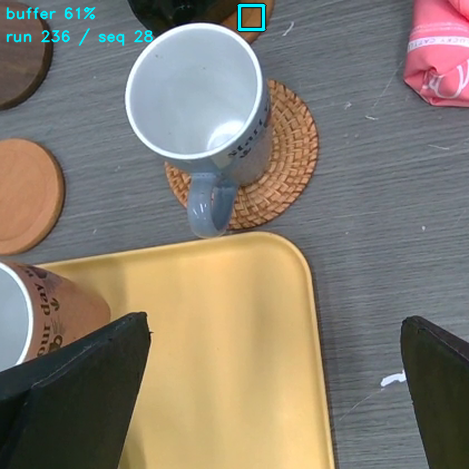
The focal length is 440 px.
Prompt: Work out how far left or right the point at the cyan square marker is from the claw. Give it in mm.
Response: 18 millimeters to the left.

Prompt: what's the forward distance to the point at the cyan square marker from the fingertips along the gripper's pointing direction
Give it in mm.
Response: 249 millimeters.

